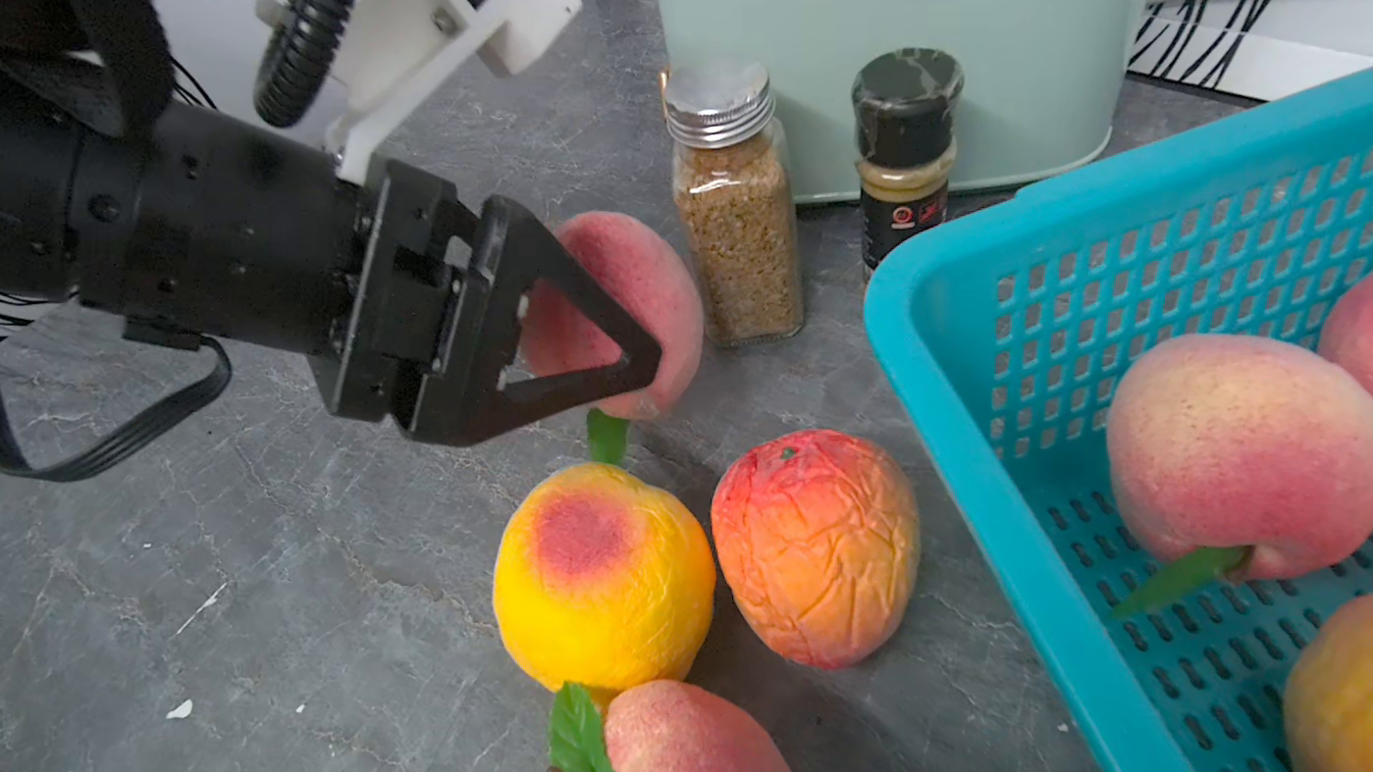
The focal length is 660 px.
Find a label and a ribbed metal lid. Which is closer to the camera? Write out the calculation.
Label: at (892, 221), depth ≈ 28.1 cm
Ribbed metal lid: at (715, 98), depth ≈ 25.0 cm
Compare the depths: 25.0 < 28.1
Closer to the camera: ribbed metal lid
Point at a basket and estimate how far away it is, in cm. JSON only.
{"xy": [1213, 232], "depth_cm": 21.5}
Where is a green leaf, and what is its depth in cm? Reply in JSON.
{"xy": [1206, 564], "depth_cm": 19.5}
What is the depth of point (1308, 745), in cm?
16.7
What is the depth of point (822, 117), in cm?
32.2
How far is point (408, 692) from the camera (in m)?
0.262
